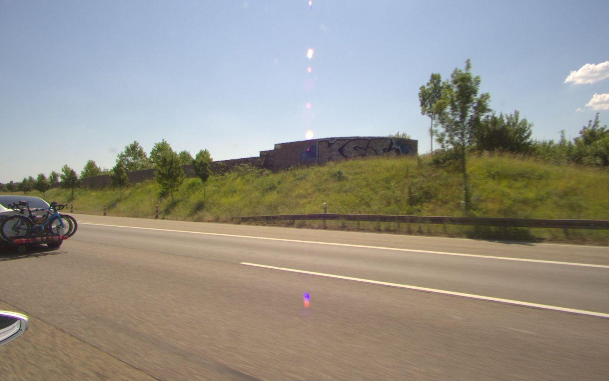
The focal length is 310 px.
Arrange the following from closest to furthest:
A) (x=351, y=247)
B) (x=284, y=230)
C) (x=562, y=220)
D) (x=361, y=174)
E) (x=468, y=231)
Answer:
(x=351, y=247) < (x=562, y=220) < (x=468, y=231) < (x=284, y=230) < (x=361, y=174)

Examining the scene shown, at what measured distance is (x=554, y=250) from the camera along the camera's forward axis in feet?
31.2

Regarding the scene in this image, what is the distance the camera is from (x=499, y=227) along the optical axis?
471 inches

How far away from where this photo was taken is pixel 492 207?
15095 millimetres

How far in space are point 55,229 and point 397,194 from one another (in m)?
16.1

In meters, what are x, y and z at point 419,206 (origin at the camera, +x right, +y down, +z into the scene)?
(6.32, 0.56, 17.16)

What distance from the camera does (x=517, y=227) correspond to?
1169 centimetres

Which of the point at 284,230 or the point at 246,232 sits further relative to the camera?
the point at 284,230

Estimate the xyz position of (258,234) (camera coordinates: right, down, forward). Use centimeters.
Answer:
(-207, 161, 1383)

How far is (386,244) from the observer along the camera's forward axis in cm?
1059

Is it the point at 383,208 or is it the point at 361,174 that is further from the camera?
the point at 361,174

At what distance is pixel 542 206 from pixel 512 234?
3.92 meters

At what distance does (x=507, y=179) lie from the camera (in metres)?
16.9

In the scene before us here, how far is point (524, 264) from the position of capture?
7.33 m

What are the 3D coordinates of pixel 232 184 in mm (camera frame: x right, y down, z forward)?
(-6948, -1079, 29681)

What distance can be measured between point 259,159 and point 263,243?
22.1 meters

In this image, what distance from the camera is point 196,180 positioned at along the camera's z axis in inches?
1357

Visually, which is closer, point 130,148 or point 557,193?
point 557,193

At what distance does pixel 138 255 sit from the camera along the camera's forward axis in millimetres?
8418

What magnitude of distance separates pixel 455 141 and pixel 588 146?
15.1 metres

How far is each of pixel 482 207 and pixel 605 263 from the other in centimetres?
824

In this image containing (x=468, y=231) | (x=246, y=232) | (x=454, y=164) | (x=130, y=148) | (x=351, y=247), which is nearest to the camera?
(x=351, y=247)

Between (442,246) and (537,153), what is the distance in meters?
18.8
